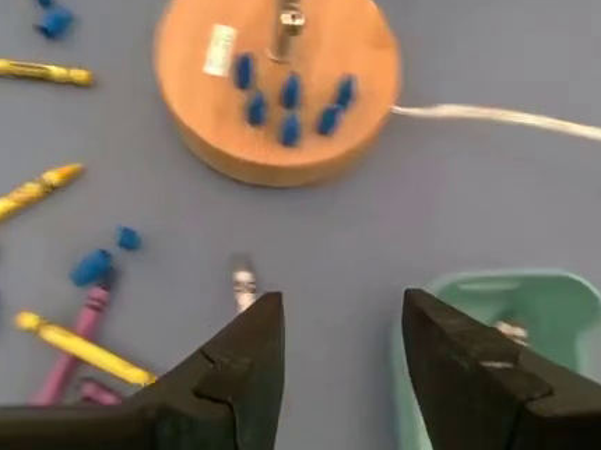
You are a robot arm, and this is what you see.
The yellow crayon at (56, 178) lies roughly two hundred twelve millimetres from the fingertips.
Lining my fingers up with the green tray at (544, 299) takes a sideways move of one hundred twenty-five millimetres right.
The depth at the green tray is two hundred fifty-four millimetres.
